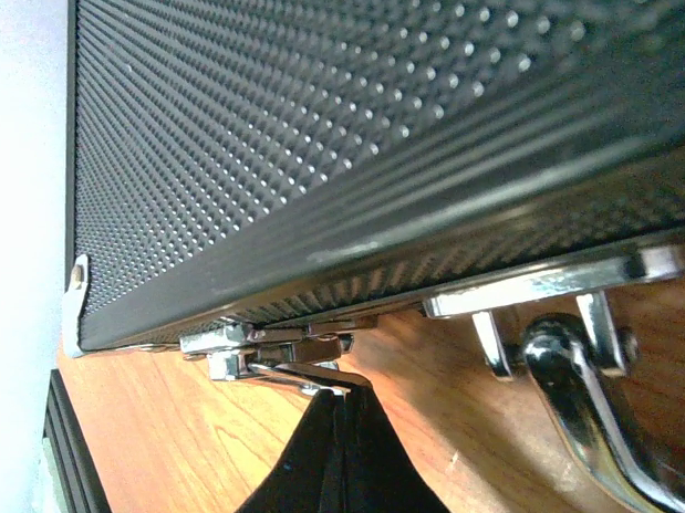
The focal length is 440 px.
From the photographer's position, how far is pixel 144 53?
8.0cm

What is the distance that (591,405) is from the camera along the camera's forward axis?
2.19 inches

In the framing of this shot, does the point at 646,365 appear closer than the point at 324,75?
No

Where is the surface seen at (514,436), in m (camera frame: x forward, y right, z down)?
(0.086, 0.034, 0.036)

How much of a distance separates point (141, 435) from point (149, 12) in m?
0.222

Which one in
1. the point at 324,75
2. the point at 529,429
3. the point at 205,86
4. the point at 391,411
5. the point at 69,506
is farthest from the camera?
the point at 69,506

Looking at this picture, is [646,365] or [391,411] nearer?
[646,365]

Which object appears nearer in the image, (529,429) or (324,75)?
(324,75)

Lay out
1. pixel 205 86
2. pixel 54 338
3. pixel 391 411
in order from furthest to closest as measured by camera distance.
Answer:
1. pixel 54 338
2. pixel 391 411
3. pixel 205 86

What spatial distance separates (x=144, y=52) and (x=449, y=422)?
9.9 cm

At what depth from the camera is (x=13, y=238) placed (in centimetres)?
37.7

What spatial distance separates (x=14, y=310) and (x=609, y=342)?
1.584ft

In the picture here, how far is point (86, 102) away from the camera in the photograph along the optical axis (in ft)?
0.355

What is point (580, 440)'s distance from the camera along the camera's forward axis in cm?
5.9

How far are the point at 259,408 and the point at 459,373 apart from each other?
83mm

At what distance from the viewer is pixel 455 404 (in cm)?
9.6

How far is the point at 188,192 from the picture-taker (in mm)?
61

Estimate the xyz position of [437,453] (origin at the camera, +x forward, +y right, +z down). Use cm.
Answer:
(9.9, 2.2, 4.5)

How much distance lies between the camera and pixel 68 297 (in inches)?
3.98

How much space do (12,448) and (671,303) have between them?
56.8 centimetres

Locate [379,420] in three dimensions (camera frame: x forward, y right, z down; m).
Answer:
(0.073, 0.006, 0.028)

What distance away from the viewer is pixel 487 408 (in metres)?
0.091

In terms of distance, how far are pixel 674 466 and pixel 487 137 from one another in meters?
0.071
